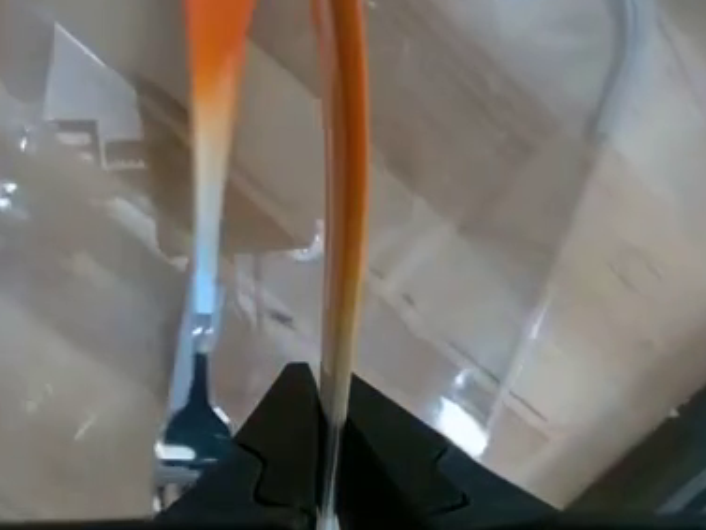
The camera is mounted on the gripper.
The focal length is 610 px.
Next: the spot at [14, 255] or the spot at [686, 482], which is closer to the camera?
the spot at [14, 255]
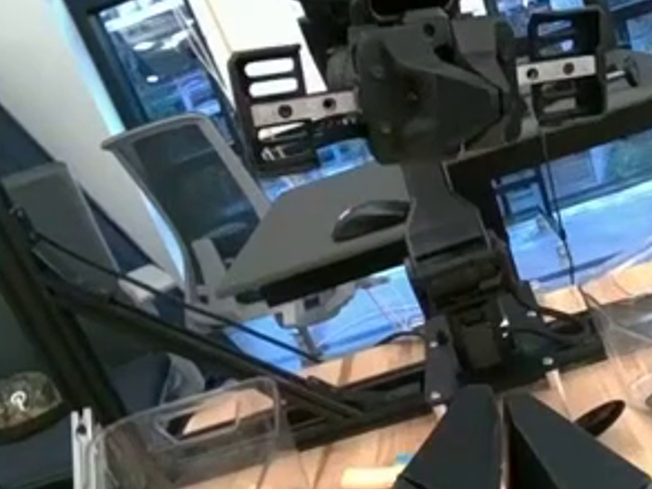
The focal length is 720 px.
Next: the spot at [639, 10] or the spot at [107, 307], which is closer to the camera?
the spot at [107, 307]
